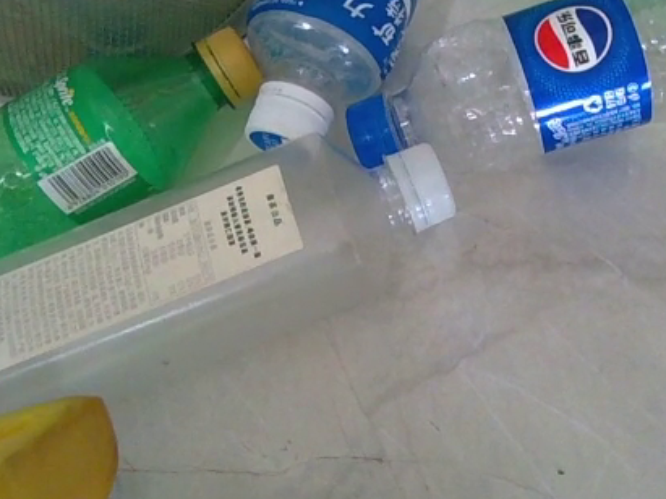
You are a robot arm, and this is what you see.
Is it true or false that the green bottle seen at (x=98, y=138) lies on the side of the blue cap seen at (x=376, y=136) opposite the right?
true
If you sort the blue cap seen at (x=376, y=136) and the green bottle seen at (x=98, y=138) by x ascending, which is at index 0, the blue cap seen at (x=376, y=136) or the green bottle seen at (x=98, y=138)?
the green bottle
